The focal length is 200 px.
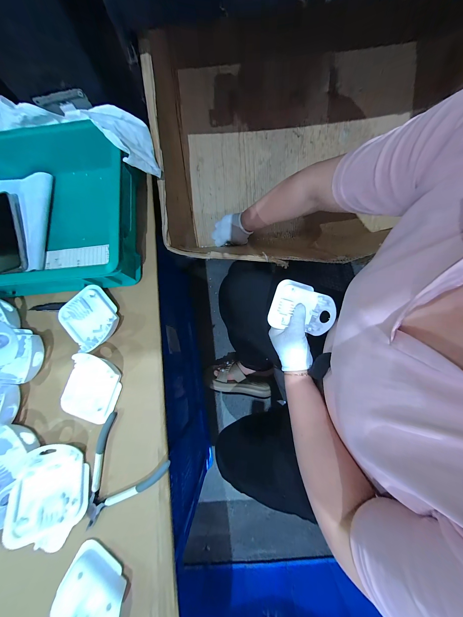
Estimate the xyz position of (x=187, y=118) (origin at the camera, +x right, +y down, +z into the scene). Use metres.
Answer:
(-0.139, -0.604, 0.646)

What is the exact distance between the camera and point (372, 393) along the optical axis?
0.21m

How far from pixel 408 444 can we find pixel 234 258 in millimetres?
377

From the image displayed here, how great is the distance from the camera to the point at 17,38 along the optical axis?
0.27 meters

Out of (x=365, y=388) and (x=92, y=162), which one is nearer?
(x=365, y=388)

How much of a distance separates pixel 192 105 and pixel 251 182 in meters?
0.30

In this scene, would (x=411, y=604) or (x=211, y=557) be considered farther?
(x=211, y=557)

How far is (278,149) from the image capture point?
57.6 cm

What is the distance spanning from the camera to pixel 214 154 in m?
0.56

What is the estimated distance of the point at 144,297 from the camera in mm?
365

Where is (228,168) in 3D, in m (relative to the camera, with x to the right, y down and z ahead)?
(-0.009, -0.395, 0.577)

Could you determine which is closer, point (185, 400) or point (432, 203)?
point (432, 203)

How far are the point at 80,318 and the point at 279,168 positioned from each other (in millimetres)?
634

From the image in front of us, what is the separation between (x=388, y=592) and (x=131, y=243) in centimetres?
51.3

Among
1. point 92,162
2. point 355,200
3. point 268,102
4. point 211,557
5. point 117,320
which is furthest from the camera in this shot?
point 211,557

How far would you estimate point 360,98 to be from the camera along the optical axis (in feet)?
1.71

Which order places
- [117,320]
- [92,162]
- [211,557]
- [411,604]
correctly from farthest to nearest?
[211,557]
[92,162]
[117,320]
[411,604]

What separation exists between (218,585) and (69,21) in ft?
4.26

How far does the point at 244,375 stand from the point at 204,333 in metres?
0.23

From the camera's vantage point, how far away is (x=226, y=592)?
608 mm

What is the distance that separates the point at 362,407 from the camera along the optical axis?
0.707ft

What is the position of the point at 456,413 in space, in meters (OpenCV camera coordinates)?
(0.166, 0.078, 0.151)

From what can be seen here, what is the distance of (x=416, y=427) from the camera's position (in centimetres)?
16.8
